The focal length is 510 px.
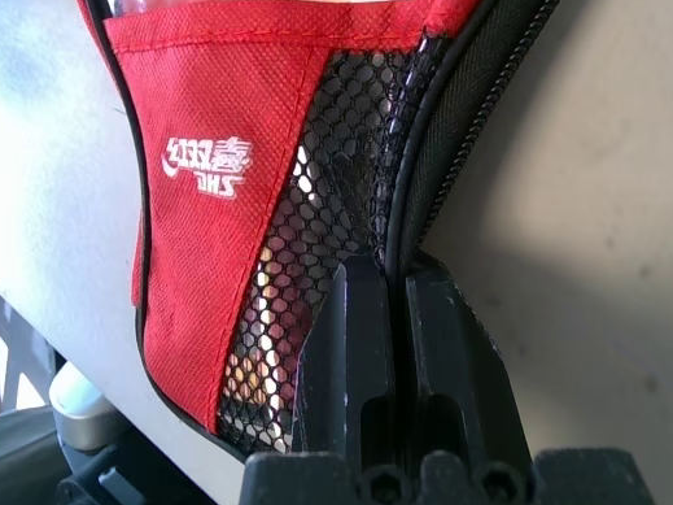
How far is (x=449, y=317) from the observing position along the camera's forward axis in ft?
0.293

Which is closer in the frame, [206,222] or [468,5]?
[468,5]

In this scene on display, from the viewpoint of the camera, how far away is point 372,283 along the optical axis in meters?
0.099

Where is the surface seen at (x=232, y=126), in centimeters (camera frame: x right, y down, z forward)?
(-2.5, -3.0, 12.3)

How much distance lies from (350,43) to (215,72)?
0.038 metres

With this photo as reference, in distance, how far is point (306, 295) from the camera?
0.123 m

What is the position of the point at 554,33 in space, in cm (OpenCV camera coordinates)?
(4.0, -4.0, 9.1)

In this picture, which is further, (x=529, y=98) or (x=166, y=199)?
(x=166, y=199)

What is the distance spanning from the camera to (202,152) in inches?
5.08

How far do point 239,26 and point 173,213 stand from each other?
0.174 feet

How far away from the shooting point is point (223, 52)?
0.404 feet

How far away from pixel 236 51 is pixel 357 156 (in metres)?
0.041

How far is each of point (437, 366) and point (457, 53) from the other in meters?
0.053

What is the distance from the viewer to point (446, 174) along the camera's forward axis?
9.8 centimetres

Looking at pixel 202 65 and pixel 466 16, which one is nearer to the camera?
pixel 466 16

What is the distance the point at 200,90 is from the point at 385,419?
9.3 cm

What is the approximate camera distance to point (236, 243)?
0.128 m

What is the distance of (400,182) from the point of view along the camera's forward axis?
0.098 metres

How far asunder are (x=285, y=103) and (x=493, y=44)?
48 mm

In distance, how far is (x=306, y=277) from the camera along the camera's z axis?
0.401 feet

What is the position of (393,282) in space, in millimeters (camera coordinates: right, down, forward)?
(12, 6, 104)
